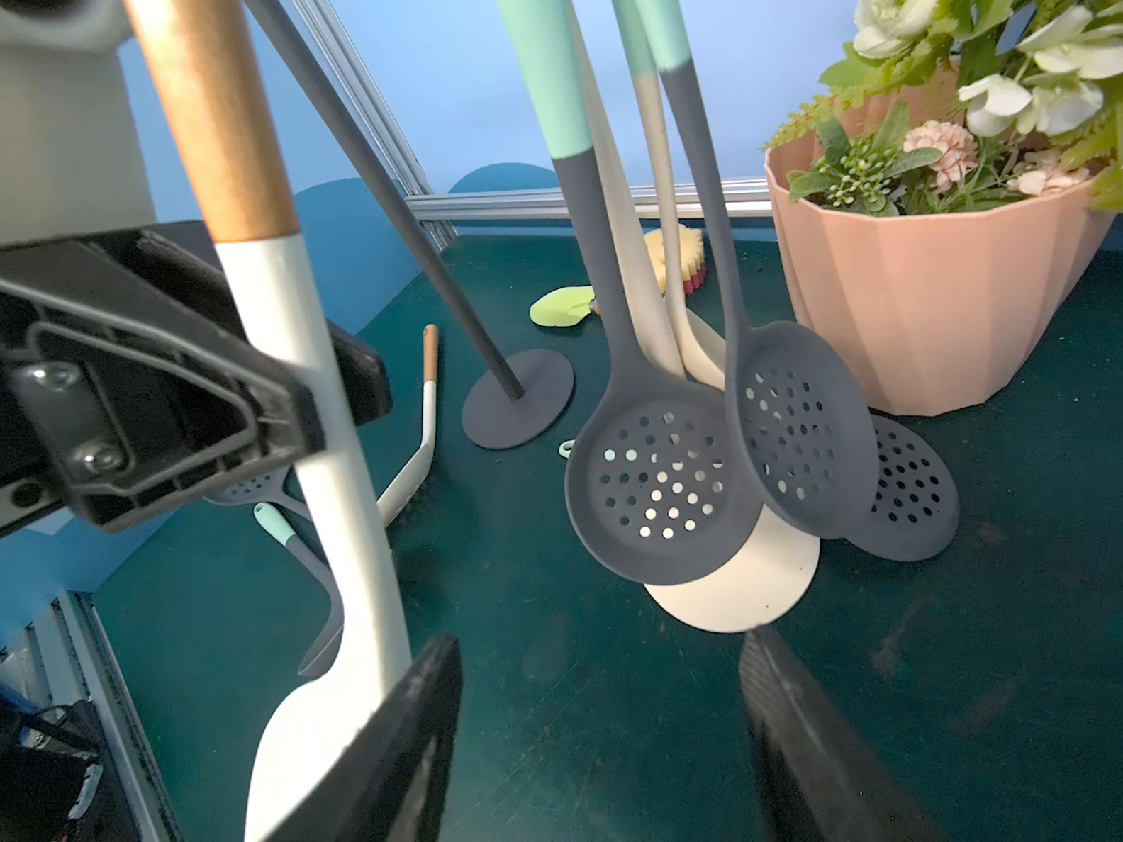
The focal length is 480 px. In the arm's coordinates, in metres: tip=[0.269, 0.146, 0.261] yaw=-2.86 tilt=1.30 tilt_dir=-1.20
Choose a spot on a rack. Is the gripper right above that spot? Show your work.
Rack: pixel (751, 587)
Where the gripper would land: (743, 840)
Gap right in the image ≈ 0.035 m
Gap up in the image ≈ 0.123 m
Image right, in the arm's axes = (cos(yaw), sin(yaw)) = (cos(-2.86), sin(-2.86)) = (-0.961, -0.278)
Image up, in the arm's axes = (-sin(yaw), cos(yaw)) = (0.278, -0.961)
Move = gap right × image right + gap up × image up = 0.035 × (-0.961, -0.278) + 0.123 × (0.278, -0.961) = (0.001, -0.128) m
Target = tip + move = (0.269, 0.146) + (0.001, -0.128) = (0.270, 0.018) m
Distance to move = √(0.001² + (-0.128)²) = 0.128 m
Lined up (within 0.02 m)? 0.128 ≥ 0.02, so no
